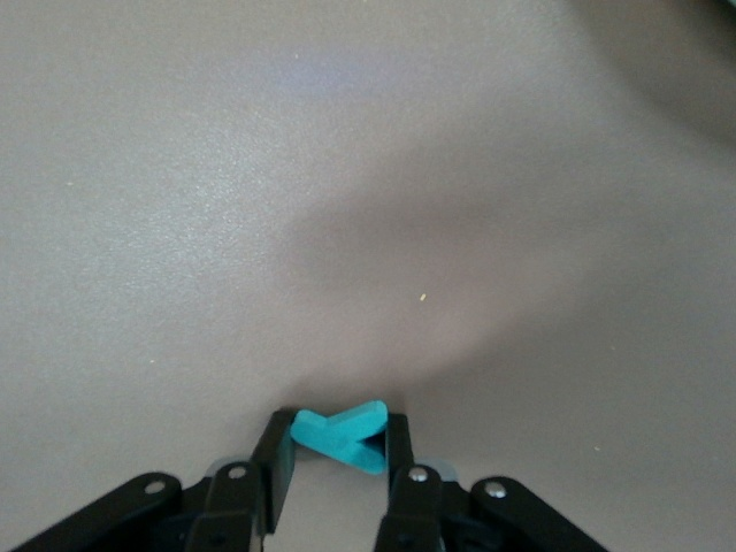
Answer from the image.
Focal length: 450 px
pixel (x=435, y=27) distance from lens - 135 mm
depth reading for pixel (x=472, y=20) - 134 mm
viewer distance to pixel (x=636, y=288) - 145 mm
more distant of pixel (x=12, y=415) / pixel (x=648, y=191) - pixel (x=12, y=415)
sensor-to-pixel (x=206, y=119) distance - 142 mm
